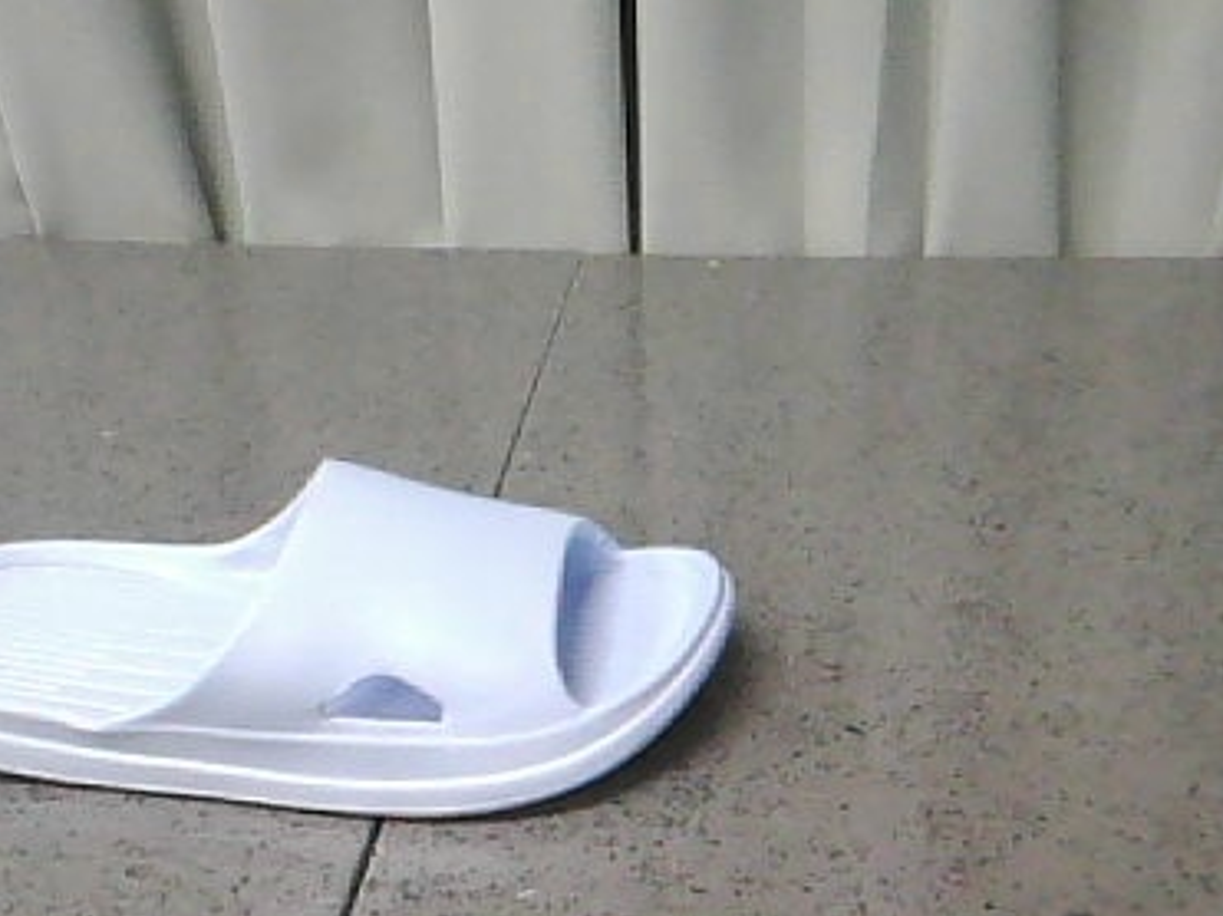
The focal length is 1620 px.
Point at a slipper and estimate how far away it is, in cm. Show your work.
Pixel: (410, 647)
Opposite edges: (285, 806), (324, 462)
Apparent size = sqrt((324 - 285)^2 + (806 - 462)^2) = 346 px
Real size ≈ 9.7 cm
Depth = focal length * real size / apparent size = 1620 * 9.7 / 346 = 45.4 cm
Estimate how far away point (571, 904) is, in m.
0.396
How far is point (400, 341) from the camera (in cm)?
68.0
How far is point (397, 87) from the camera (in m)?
0.733
